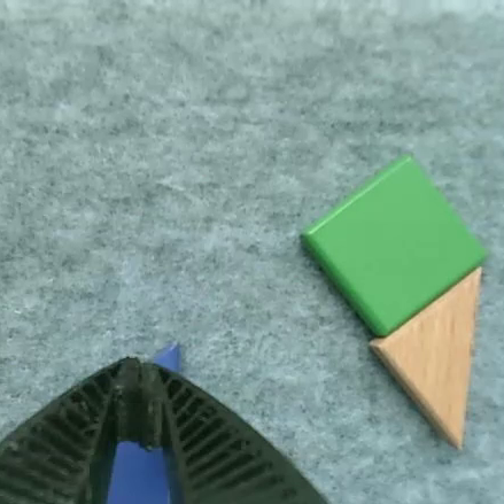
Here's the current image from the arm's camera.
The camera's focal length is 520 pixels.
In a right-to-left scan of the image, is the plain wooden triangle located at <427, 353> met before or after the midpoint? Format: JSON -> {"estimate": "before"}
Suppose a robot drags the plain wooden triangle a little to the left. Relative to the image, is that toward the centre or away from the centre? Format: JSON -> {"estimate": "toward the centre"}
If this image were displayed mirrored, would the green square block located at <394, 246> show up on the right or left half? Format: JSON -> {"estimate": "left"}
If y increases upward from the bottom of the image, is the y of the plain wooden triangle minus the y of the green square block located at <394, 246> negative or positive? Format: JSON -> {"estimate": "negative"}
